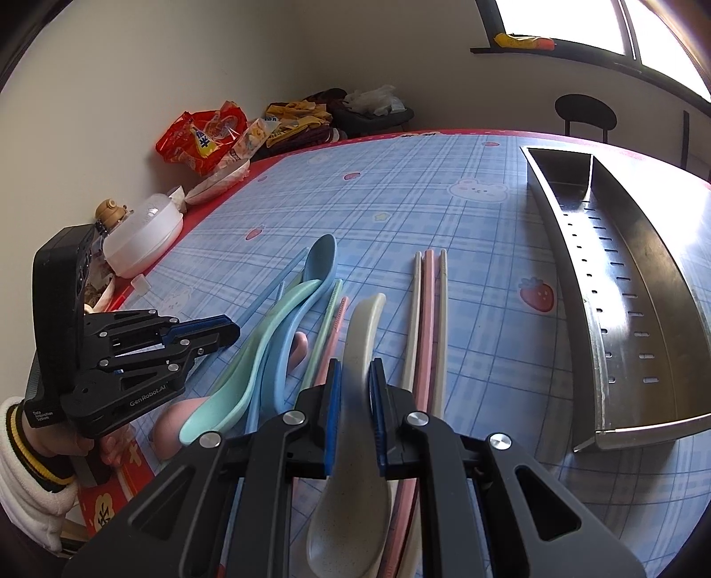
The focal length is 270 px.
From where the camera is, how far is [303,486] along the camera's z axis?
0.371 feet

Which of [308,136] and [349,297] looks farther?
[308,136]

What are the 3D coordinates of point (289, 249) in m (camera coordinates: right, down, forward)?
(-0.067, -0.048, 0.276)

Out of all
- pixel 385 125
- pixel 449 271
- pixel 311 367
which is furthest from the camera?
pixel 385 125

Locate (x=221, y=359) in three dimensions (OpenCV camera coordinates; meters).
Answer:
(-0.105, 0.050, 0.195)

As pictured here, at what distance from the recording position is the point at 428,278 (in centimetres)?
18.2

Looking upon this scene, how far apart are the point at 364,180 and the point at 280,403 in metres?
0.30

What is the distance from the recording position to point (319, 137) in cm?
77.8

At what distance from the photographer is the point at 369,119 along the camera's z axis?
872 millimetres

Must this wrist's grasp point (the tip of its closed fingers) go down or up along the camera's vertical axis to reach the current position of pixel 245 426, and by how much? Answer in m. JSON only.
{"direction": "down", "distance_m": 0.038}

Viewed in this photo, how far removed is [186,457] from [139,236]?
20.12 inches

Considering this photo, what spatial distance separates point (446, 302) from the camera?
0.16 meters

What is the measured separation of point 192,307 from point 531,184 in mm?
383

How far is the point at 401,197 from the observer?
28.2cm

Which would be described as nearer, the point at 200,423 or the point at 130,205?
the point at 200,423

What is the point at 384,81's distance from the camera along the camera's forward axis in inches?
37.28

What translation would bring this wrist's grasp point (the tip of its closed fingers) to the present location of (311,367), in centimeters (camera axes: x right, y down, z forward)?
(-2.7, 0.7, 3.2)

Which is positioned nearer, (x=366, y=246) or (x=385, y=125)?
(x=366, y=246)

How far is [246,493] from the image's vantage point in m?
0.05

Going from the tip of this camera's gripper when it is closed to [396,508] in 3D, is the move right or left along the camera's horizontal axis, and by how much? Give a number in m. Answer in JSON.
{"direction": "right", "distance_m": 0.018}

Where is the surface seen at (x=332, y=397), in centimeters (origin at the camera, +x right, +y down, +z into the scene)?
(-0.8, 3.6, 9.3)

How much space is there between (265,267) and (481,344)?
0.21m

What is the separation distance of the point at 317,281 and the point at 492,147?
34.2 centimetres

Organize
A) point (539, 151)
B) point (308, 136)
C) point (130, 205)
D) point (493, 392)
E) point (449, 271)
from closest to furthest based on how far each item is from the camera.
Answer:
point (493, 392) → point (449, 271) → point (539, 151) → point (130, 205) → point (308, 136)

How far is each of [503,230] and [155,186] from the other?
895mm

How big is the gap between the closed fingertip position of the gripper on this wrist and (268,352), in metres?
0.06

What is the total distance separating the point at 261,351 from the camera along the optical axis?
6.13 inches
